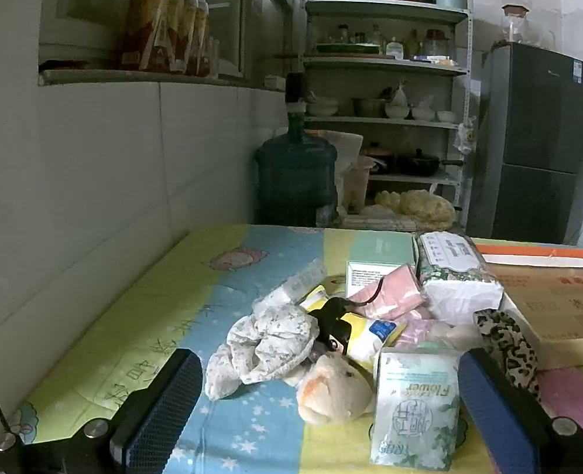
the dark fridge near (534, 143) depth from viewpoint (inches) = 65.6
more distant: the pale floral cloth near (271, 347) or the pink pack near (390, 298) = pink pack
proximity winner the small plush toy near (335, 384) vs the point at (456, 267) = small plush toy near (335, 384)
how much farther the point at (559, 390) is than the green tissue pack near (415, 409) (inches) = 1.3
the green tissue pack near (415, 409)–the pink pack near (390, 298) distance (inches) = 5.0
